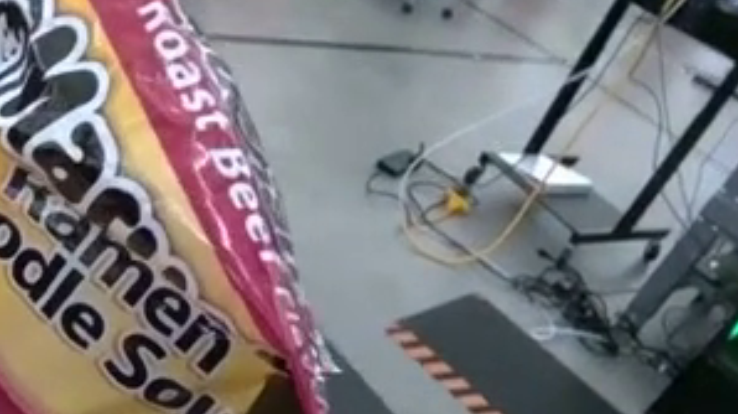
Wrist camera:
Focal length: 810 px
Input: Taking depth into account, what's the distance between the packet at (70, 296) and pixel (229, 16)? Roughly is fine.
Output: about 4.2 m
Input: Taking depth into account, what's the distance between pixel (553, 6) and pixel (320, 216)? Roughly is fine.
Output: about 4.3 m
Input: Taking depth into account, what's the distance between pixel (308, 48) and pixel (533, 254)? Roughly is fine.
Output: about 1.7 m
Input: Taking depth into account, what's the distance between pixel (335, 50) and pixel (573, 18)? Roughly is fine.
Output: about 2.7 m
